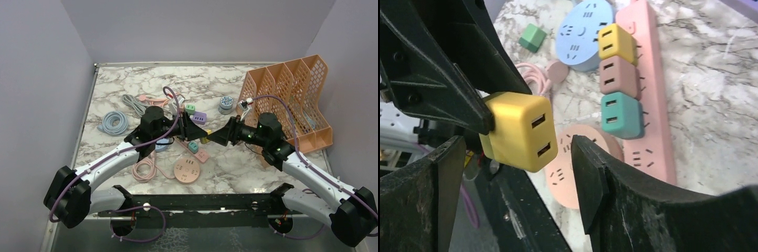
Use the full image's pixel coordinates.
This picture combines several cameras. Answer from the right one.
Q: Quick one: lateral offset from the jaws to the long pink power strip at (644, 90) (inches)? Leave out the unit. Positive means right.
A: +5.3
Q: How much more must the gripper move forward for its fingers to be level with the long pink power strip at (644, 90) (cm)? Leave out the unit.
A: 12.0
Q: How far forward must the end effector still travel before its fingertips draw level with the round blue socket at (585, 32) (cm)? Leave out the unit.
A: 25.1
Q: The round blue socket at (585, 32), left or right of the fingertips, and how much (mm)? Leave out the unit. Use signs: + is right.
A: +89
